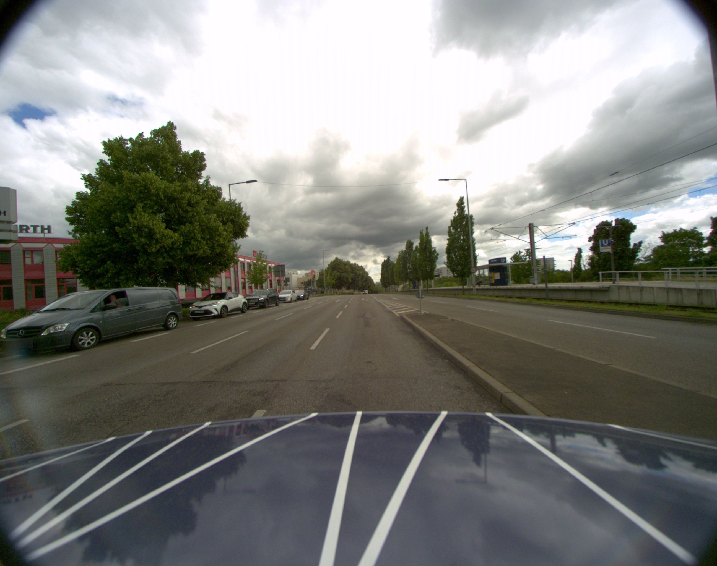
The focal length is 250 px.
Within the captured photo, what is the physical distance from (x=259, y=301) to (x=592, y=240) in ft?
172

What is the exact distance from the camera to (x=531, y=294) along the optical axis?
23939 mm

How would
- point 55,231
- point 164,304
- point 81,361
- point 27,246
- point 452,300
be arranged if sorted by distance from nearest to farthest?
point 81,361 < point 164,304 < point 452,300 < point 27,246 < point 55,231

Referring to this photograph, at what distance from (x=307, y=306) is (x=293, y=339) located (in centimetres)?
1421

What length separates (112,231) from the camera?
14.0 metres

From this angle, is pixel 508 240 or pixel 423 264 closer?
pixel 508 240

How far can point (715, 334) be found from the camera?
6797 mm

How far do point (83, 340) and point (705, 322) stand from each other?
18.5 metres

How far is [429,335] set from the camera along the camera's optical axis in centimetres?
736

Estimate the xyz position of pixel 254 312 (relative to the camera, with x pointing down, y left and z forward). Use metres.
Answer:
(1.93, 7.61, 18.15)

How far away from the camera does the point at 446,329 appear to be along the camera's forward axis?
8.07 meters

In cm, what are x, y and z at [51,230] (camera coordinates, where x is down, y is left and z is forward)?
(-562, 3167, 2583)

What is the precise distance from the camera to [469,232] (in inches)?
1013

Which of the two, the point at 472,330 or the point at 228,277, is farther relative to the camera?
the point at 228,277

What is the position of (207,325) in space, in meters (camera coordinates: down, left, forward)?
(1.91, 7.39, 12.19)

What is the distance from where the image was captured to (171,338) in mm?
8949

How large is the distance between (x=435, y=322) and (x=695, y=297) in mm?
14390

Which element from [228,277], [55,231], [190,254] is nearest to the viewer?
[190,254]

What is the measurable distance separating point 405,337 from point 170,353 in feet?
21.7

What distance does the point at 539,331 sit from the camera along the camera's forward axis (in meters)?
7.94

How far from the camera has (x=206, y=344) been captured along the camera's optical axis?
794 cm

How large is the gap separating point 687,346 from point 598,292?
14705 millimetres
